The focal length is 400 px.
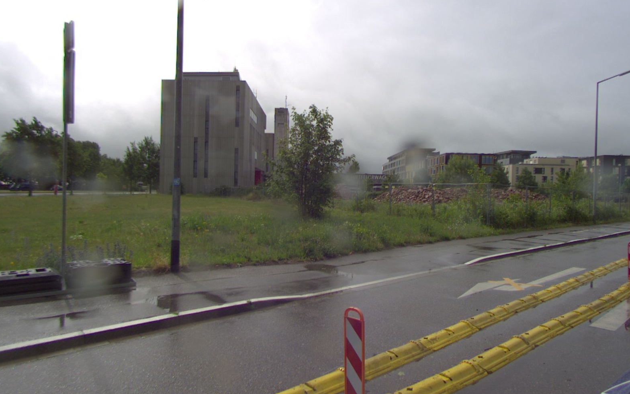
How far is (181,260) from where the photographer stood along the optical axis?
7.19 m

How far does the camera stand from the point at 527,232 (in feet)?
55.3

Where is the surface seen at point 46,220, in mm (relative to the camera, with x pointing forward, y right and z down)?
(16468, -11500, 982)

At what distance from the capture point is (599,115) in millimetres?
24855

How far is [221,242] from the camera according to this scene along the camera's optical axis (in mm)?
9470

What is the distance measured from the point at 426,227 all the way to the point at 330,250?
5169 mm

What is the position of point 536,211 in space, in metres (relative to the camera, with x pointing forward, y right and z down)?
(19.76, 10.64, 0.69)

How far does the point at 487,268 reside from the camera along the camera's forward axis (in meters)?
8.63

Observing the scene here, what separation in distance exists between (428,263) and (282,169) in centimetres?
1099

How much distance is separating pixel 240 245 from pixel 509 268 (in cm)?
588

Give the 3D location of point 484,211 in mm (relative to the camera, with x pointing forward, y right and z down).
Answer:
(16975, 7018, 581)

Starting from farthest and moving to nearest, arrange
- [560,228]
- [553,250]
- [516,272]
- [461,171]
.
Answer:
[461,171], [560,228], [553,250], [516,272]

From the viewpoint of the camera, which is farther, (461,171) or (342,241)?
(461,171)

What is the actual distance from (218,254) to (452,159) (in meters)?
72.2

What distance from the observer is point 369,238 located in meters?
11.1

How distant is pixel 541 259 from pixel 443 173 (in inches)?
2700

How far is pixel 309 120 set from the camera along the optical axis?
18.4m

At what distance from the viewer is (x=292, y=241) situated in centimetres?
1054

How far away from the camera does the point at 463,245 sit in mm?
12107

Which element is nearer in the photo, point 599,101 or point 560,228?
point 560,228

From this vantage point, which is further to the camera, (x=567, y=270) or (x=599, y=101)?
(x=599, y=101)

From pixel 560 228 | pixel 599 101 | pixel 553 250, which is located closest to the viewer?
pixel 553 250

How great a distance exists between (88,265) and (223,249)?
11.8ft
